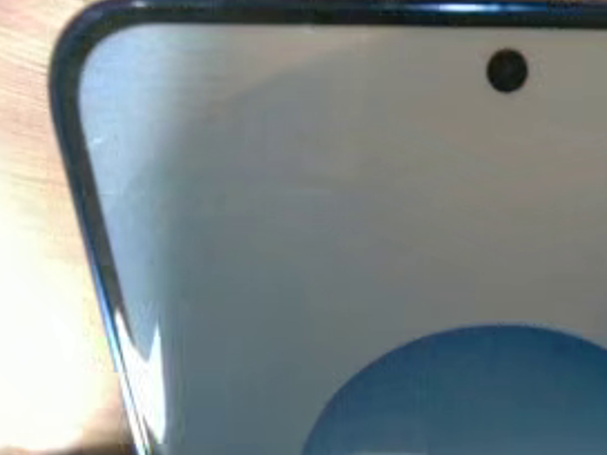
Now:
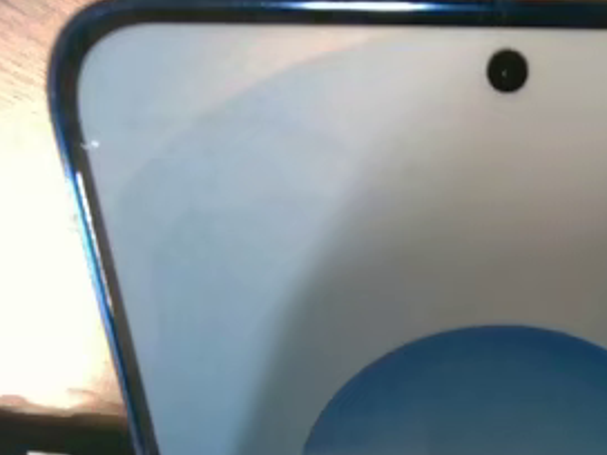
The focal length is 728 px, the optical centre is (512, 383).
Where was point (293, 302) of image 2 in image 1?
moved
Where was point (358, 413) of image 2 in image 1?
moved
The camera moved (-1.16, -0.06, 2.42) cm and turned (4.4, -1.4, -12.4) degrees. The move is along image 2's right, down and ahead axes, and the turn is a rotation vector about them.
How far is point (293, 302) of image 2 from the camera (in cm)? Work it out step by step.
Match in image 1: it moved, so can't triangulate
Depth by eye: about 7.1 cm
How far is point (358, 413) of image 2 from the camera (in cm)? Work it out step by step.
Match in image 1: it moved, so can't triangulate
Depth by eye: about 7.7 cm
